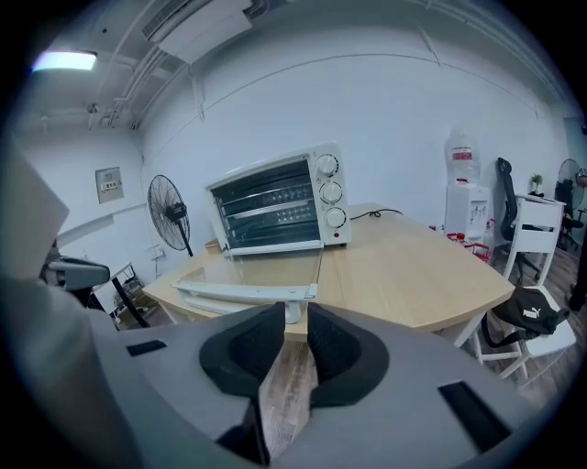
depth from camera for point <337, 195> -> 30.9 cm
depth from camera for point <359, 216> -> 65.9 cm
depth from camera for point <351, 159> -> 100.3 cm
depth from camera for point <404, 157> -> 87.8 cm
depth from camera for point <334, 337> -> 7.4 cm
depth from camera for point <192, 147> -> 130.5 cm
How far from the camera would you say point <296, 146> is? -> 107.0 cm
